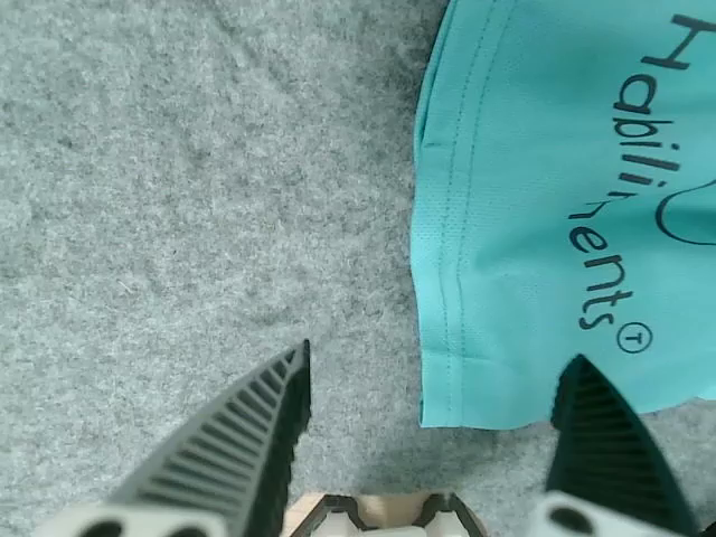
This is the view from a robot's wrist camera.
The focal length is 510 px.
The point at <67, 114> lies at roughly 150 mm from the camera.
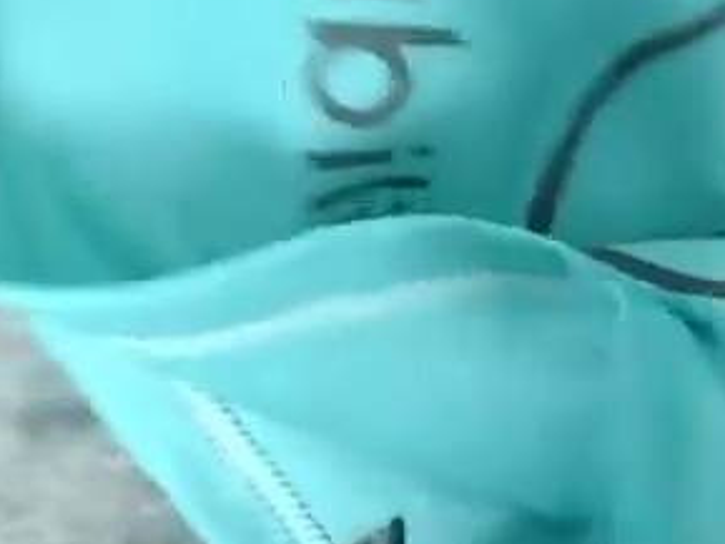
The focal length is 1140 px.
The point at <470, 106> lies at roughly 138 mm from the camera.
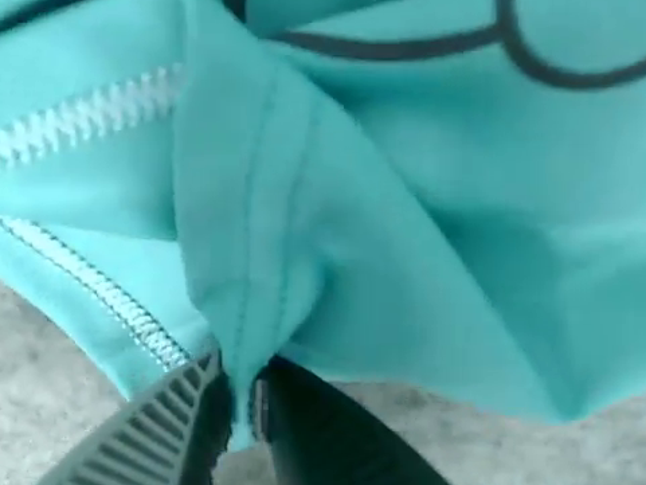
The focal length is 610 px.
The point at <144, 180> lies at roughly 108 mm from the camera.
